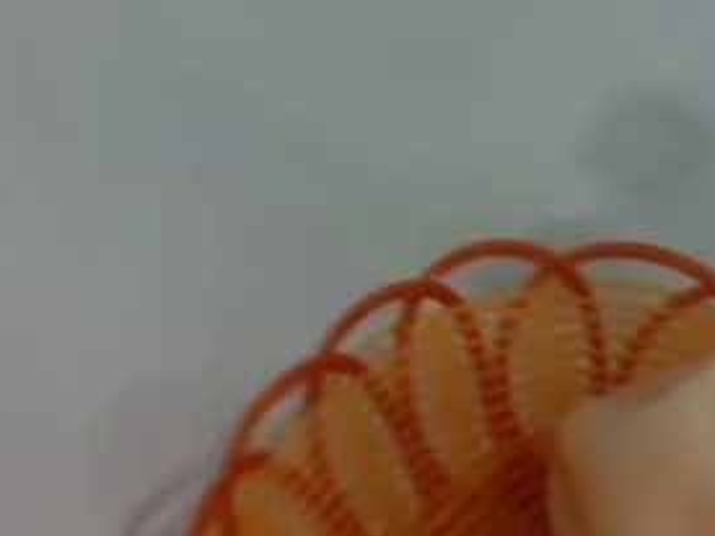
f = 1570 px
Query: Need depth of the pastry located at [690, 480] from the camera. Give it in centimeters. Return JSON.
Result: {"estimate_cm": 29.2}
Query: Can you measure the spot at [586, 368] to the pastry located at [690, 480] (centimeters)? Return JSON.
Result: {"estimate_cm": 4.8}
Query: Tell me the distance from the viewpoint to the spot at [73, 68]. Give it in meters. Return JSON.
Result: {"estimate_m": 0.400}
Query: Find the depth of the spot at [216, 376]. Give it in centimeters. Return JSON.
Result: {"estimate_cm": 34.7}
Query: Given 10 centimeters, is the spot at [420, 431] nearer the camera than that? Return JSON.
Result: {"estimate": false}
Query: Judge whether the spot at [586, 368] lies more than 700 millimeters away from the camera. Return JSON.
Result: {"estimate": false}
